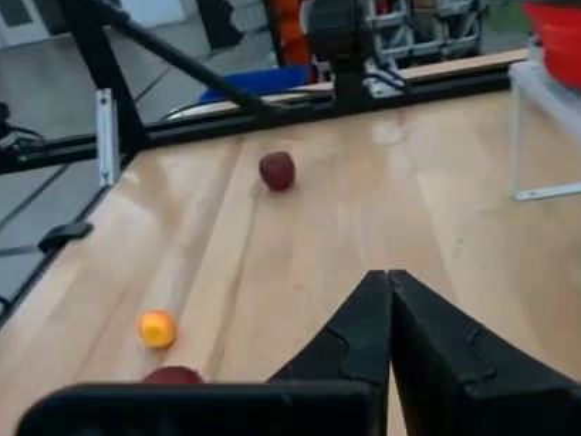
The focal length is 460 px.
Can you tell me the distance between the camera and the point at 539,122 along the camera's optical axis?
0.561m

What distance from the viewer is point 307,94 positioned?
78.0 centimetres

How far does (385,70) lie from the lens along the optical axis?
0.749 metres

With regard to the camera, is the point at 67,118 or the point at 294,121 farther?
the point at 67,118

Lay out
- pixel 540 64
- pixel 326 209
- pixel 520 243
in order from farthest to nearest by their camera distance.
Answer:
pixel 326 209, pixel 520 243, pixel 540 64

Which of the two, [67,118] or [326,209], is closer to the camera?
[326,209]

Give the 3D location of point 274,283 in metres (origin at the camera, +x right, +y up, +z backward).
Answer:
(-0.013, -0.060, -0.425)

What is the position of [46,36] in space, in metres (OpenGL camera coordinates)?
(-2.894, 2.176, -5.722)

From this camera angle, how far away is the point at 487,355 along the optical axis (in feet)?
0.202

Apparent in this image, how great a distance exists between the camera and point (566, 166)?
46.7cm

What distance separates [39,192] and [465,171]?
117.16 inches

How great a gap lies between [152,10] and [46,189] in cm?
326.3

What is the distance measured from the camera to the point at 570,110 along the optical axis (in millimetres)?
281

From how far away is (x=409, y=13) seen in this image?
84.47 inches

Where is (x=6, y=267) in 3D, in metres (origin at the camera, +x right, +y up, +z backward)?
(-1.339, -0.236, -2.318)

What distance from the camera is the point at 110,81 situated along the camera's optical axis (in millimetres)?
719

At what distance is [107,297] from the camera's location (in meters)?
0.467

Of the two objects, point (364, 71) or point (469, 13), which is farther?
point (469, 13)

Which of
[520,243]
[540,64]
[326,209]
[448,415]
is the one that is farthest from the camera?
[326,209]

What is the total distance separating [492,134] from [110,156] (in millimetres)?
545

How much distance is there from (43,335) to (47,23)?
6.244 metres

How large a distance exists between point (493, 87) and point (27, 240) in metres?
2.492

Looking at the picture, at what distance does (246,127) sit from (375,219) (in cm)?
34.9
